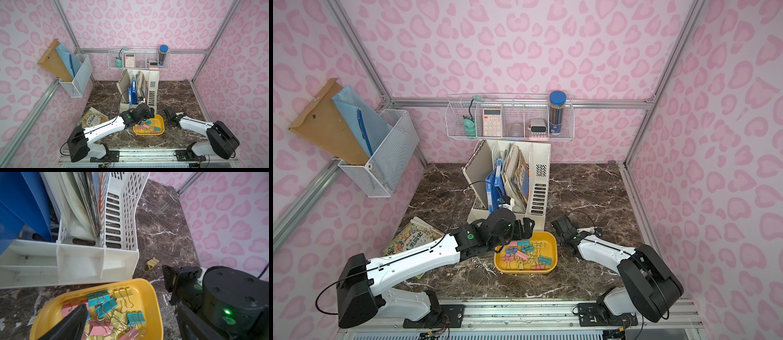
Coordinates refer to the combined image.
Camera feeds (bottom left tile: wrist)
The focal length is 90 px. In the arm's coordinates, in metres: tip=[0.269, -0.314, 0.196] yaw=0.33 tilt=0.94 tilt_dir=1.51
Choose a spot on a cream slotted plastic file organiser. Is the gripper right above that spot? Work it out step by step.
Cream slotted plastic file organiser: at (81, 265)
Going straight down, the gripper lands at: (101, 301)
Error right in the image ~ -0.055 m
Error up in the image ~ 0.076 m
Image right, in the arm's axes = (cos(yaw), sin(yaw)) = (cos(0.33), sin(0.33)) = (0.946, 0.324)
Image up, in the arm's axes = (-sin(yaw), cos(yaw)) = (-0.324, 0.946)
Move = error right * image right + error up * image up = -0.055 * (0.946, 0.324) + 0.076 * (-0.324, 0.946) = (-0.077, 0.054) m
Goal = tip + move = (0.269, -0.314) + (-0.077, 0.054) = (0.192, -0.260) m
Distance to move = sqrt((-0.077)**2 + 0.054**2) = 0.094 m
Lined up (within 0.02 m)? 0.094 >= 0.02, so no
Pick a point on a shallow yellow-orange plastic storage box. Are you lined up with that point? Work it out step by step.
Shallow yellow-orange plastic storage box: at (154, 297)
Going straight down, the gripper lands at: (101, 301)
Error right in the image ~ 0.128 m
Error up in the image ~ 0.008 m
Image right, in the arm's axes = (cos(yaw), sin(yaw)) = (cos(0.33), sin(0.33)) = (0.946, 0.324)
Image up, in the arm's axes = (-sin(yaw), cos(yaw)) = (-0.324, 0.946)
Move = error right * image right + error up * image up = 0.128 * (0.946, 0.324) + 0.008 * (-0.324, 0.946) = (0.118, 0.049) m
Goal = tip + move = (0.269, -0.314) + (0.118, 0.049) = (0.387, -0.265) m
Distance to move = sqrt(0.118**2 + 0.049**2) = 0.128 m
Lined up (within 0.02 m)? 0.128 >= 0.02, so no
